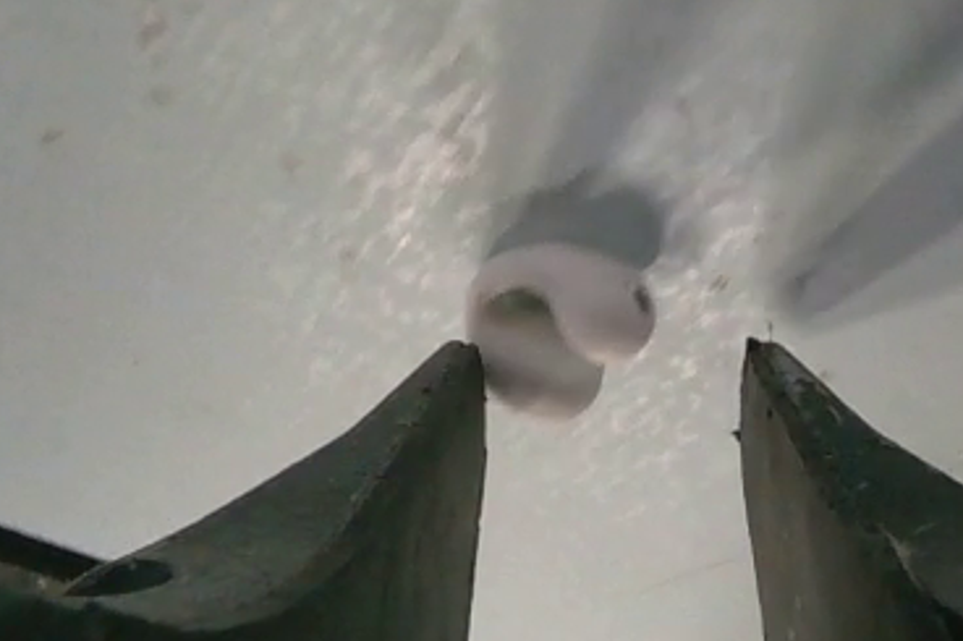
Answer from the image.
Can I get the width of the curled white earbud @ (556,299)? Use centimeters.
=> 2.5 cm
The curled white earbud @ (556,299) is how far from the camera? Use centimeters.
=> 14.5 cm
